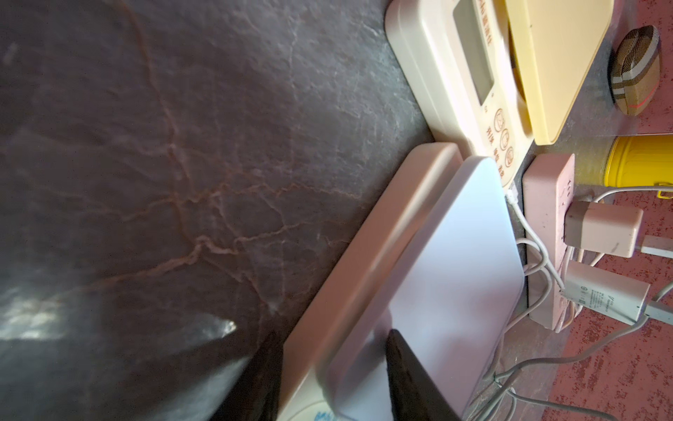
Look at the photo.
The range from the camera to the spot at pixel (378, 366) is 93 mm.
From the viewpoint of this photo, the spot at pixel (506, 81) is 134 mm away.
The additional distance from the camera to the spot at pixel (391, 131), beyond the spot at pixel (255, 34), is 41 mm.
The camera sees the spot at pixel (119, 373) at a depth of 73 mm.
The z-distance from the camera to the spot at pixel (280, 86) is 84 mm.
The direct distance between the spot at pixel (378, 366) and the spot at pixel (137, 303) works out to 86 mm.
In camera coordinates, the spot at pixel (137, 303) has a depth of 72 mm.
